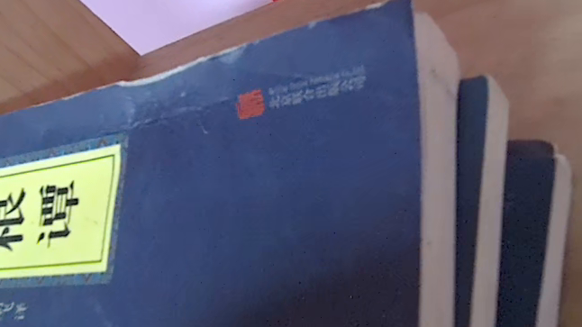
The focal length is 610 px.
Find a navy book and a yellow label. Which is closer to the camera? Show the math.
Navy book: pixel (173, 324), depth: about 12.4 cm
Yellow label: pixel (22, 219), depth: about 16.3 cm
Depths: 12.4 < 16.3
Closer to the camera: navy book
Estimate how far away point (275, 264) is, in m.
0.11
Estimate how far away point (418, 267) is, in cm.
9.3
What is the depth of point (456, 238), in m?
0.10
